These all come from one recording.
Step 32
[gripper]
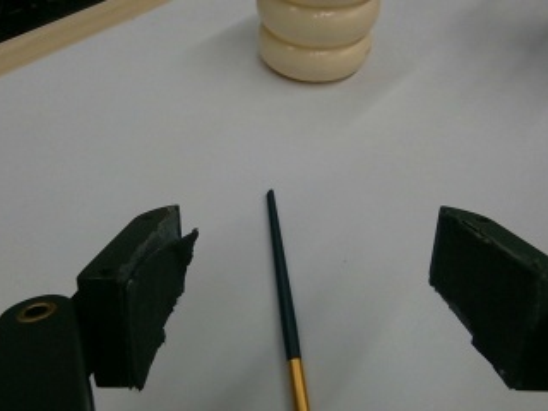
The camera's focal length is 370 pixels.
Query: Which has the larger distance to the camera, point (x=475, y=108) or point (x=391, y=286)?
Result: Point (x=475, y=108)
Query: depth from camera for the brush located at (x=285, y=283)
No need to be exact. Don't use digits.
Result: Twenty-one centimetres
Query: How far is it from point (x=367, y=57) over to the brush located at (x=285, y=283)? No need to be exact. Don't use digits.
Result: Twenty-five centimetres
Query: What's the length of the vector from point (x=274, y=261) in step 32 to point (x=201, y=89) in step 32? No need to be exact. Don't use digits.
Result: Eighteen centimetres
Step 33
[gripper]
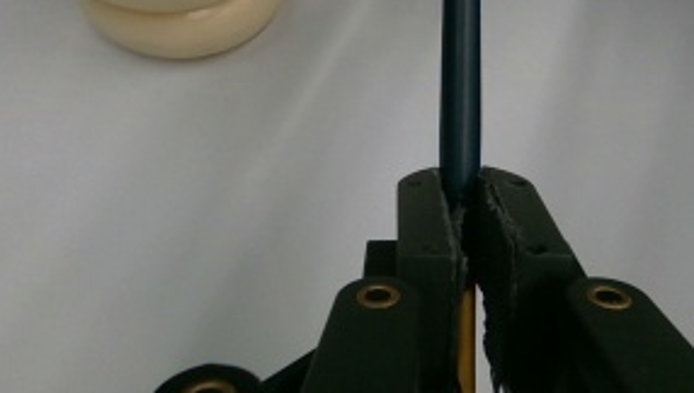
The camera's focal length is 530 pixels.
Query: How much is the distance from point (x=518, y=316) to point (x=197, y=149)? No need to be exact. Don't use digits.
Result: Twenty-one centimetres
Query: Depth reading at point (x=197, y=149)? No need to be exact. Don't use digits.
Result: Twenty-six centimetres
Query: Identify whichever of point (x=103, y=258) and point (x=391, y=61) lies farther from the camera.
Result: Point (x=391, y=61)
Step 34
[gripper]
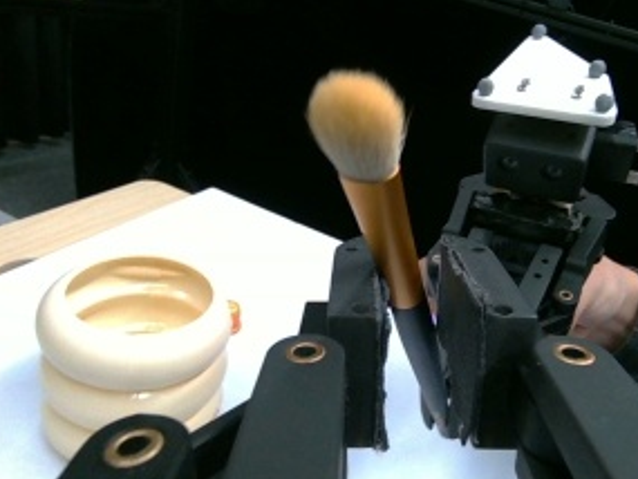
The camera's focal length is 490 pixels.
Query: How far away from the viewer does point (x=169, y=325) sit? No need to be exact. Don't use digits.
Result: Thirty-three centimetres
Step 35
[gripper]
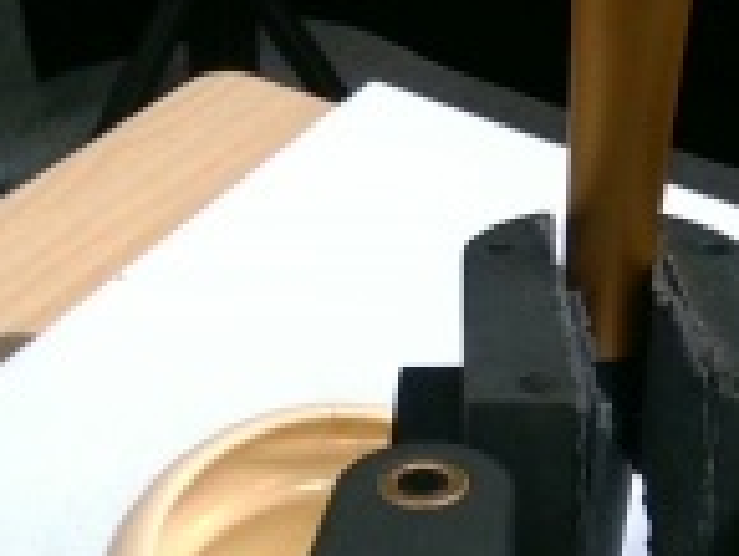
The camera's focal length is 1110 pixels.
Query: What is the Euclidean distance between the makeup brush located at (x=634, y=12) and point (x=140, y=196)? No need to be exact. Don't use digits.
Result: Forty-eight centimetres
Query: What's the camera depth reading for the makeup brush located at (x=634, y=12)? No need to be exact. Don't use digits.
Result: Eight centimetres
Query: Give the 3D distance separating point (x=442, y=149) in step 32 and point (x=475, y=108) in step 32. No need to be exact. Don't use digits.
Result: Six centimetres
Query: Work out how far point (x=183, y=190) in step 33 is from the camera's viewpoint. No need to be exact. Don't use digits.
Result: Twenty-five centimetres
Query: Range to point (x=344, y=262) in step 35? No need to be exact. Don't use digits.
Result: Forty-eight centimetres
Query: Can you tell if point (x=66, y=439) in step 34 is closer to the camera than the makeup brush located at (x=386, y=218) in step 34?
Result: No
